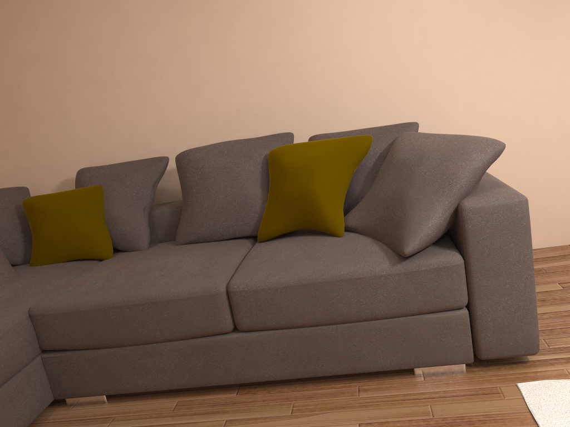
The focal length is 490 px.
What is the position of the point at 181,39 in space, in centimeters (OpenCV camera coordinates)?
(-71, -120, 338)

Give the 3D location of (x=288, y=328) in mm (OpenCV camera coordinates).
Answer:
(14, 513, 2203)

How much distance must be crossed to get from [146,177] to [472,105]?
2176mm

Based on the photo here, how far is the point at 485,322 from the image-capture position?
2.06 meters

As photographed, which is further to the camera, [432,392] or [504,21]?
[504,21]

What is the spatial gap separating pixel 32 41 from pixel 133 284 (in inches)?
87.9

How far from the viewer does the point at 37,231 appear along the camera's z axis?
3.09 metres

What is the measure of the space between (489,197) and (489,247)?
0.20 m

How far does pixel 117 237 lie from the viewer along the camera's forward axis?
10.2ft

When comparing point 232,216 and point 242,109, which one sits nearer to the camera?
point 232,216

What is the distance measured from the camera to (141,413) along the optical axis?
230 cm

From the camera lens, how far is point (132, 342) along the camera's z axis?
231 cm

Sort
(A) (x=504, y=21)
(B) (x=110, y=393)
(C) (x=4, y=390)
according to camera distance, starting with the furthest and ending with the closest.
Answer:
(A) (x=504, y=21) → (B) (x=110, y=393) → (C) (x=4, y=390)

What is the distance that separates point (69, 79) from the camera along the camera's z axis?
3556mm

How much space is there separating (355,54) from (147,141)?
62.6 inches

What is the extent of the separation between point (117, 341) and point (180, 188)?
1.54 m

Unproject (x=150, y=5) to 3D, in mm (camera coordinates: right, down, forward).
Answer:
(-918, -1417, 3355)

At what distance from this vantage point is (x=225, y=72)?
339 cm

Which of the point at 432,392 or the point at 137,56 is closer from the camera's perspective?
the point at 432,392

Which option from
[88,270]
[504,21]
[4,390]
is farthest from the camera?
[504,21]

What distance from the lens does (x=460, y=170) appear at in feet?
6.61

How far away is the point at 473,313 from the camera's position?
2.07m

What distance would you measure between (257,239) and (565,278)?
181 centimetres
